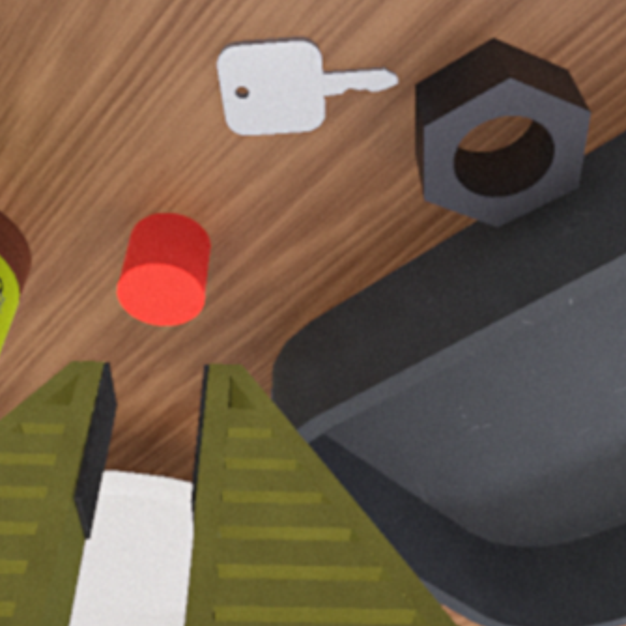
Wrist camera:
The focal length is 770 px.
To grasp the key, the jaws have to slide right.
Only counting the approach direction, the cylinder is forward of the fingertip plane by 3.1 inches.
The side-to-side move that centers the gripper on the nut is 3.2 inches to the right.
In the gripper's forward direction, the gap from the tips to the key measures 3.8 inches.
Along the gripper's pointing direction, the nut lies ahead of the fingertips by 3.5 inches.
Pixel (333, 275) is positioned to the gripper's right.
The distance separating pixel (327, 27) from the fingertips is 4.1 inches.
